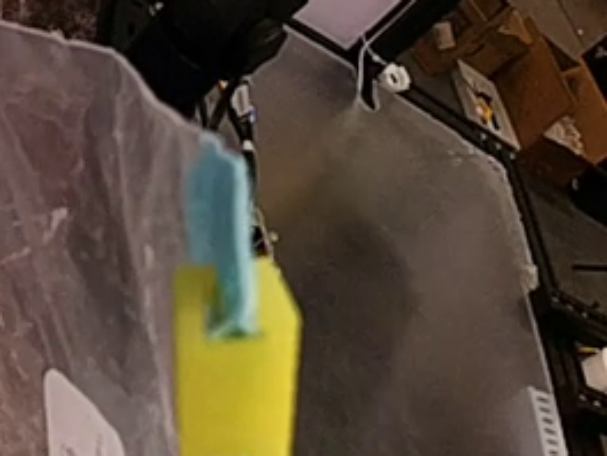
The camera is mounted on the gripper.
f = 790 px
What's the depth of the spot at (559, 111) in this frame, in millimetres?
3160 mm
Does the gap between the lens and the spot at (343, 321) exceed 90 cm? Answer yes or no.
no
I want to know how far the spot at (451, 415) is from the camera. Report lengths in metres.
0.595 m
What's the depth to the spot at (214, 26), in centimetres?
44.9 cm
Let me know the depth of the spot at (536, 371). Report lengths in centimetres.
72.6 cm
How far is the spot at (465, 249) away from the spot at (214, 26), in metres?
0.392 m
